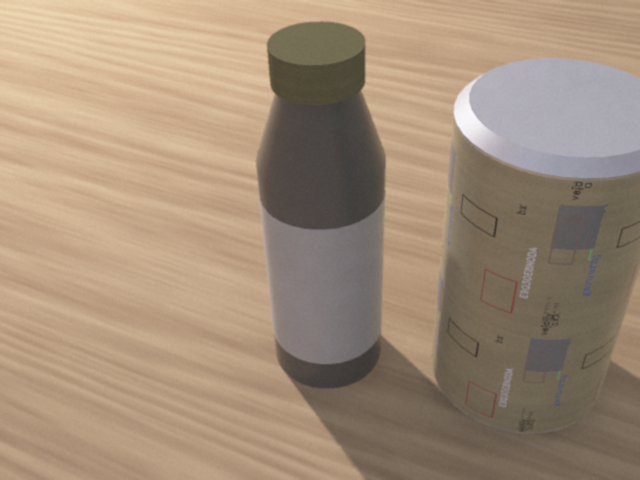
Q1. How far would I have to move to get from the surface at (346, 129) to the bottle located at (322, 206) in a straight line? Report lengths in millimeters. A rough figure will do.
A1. ~26 mm

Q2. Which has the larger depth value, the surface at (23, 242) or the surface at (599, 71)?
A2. The surface at (23, 242), I'd say.

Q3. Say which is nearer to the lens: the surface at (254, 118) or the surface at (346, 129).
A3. Going with the surface at (346, 129).

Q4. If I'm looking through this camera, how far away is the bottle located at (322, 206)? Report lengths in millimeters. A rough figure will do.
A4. Roughly 241 mm from the viewpoint.

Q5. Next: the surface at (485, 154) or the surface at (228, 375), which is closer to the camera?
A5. The surface at (485, 154) is closer to the camera.

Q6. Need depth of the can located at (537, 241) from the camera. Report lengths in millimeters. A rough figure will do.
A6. Depth: 219 mm.

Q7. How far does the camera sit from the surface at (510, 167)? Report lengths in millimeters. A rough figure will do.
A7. Roughly 209 mm.

